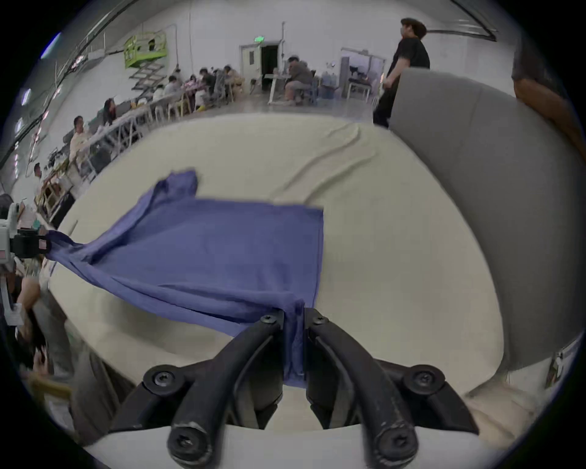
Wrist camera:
Operator: If I'm looking through this camera, how far away is the spot at pixel (194, 97)? (Unit: inches) Number only.
Robot: 125.0
Operator: Let me know the depth of the spot at pixel (276, 91). (Unit: inches) Number only.
Robot: 125.4
Operator: In this picture, how far from the camera is the spot at pixel (306, 273)? (Unit: inches) Number only.
Robot: 11.1
Operator: How much farther off is the spot at pixel (413, 296) than the spot at pixel (175, 241)? (Unit: inches) Number only.
Robot: 1.9
Operator: Distance of the spot at pixel (339, 288) from the lens? (Unit: inches) Number only.
Robot: 11.4
